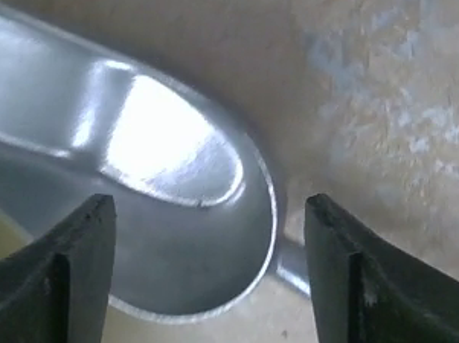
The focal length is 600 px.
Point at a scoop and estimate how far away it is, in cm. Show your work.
Pixel: (46, 119)
Endpoints: (31, 235), (166, 73)
Size in the image = √((166 - 31)² + (235 - 73)²) = 211 px
Real size ≈ 7.2 cm
Depth = focal length × real size / size in the image = 600 × 7.2 / 211 = 20.5 cm
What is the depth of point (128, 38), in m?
0.21
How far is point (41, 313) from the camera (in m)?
0.09
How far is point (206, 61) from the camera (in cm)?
20.4
